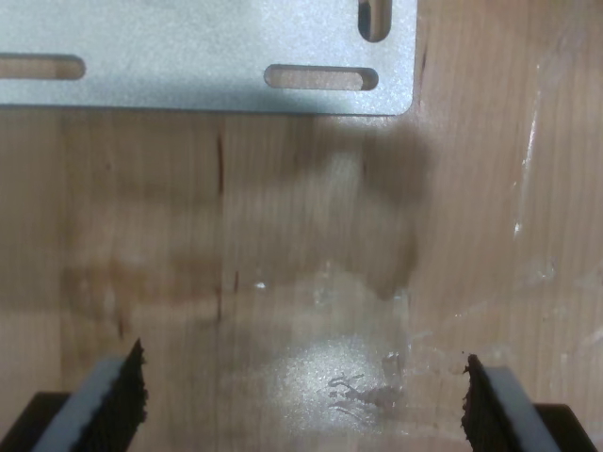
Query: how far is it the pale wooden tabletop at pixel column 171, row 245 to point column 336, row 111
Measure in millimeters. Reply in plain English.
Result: Close to 61 mm.
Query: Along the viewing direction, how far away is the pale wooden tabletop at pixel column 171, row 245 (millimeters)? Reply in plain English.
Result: Looks like 166 mm.
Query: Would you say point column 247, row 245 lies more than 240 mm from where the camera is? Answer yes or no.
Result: No
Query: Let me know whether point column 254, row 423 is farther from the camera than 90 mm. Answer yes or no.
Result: Yes
